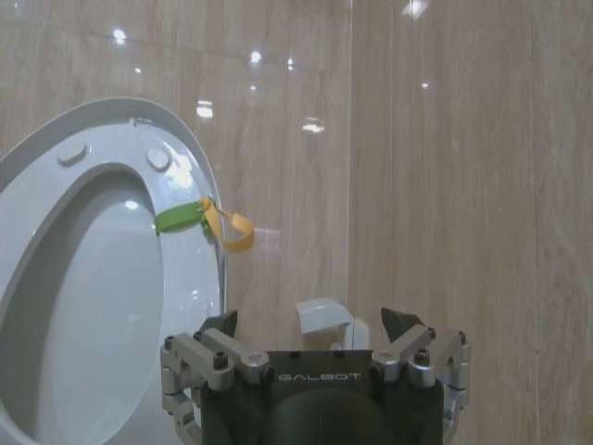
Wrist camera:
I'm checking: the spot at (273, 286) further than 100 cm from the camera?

no

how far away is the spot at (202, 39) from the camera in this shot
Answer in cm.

78.9 cm

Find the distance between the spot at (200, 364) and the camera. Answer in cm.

13.6 cm

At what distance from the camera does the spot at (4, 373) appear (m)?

0.388 m

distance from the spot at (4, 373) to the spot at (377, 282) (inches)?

22.2 in

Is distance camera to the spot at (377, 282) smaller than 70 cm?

yes

